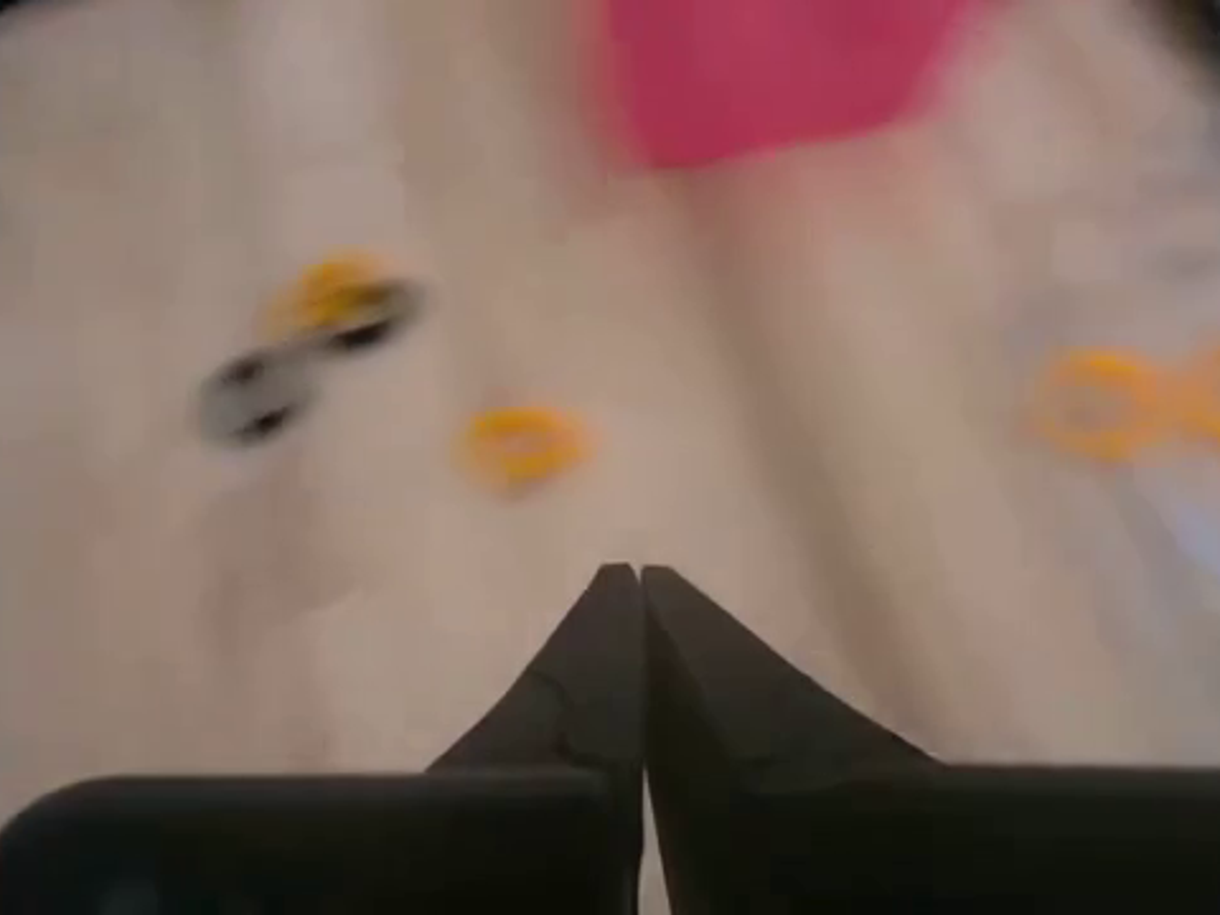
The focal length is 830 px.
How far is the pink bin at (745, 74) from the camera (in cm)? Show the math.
Real size ≈ 16.8 cm
Edge pixels: (611, 82), (923, 82)
Apparent size = 923 - 611 = 312 px
Distance from the camera = focal length * real size / apparent size = 830 * 16.8 / 312 = 44.7 cm
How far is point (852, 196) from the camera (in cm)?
42.7
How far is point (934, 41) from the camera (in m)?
0.386
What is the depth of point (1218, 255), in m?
0.386
